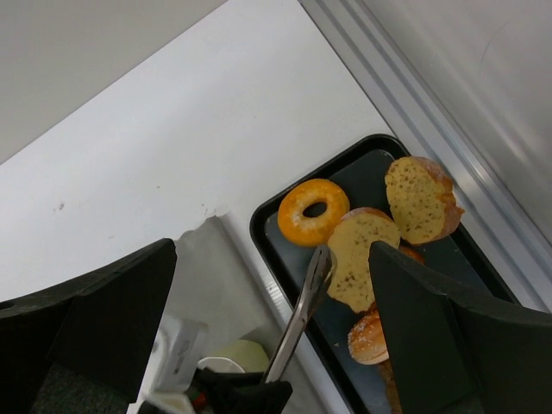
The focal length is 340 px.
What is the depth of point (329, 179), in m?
0.483
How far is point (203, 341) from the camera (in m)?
0.230
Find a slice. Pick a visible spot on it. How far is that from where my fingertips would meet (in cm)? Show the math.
Where the fingertips would meet: at (270, 247), depth ≈ 14.9 cm
Slice: at (426, 213), depth ≈ 41.2 cm
Forward = object depth - fingertip depth = 41.2 - 14.9 = 26.3 cm
Right of the fingertips ≈ 18.1 cm
Down from the fingertips ≈ -0.8 cm
Straight-line distance = sqrt(forward^2 + right^2 + down^2) = sqrt(26.3^2 + 18.1^2 + (-0.8)^2) = 31.9 cm
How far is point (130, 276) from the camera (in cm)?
11.1
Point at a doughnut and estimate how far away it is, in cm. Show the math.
Position in the image: (307, 232)
Edges: (290, 240), (331, 182)
Span in the image = sqrt((331 - 290)^2 + (240 - 182)^2) = 71 px
True span ≈ 9.5 cm
Distance = focal length * true span / span in the image = 340 * 9.5 / 71 = 45.5 cm
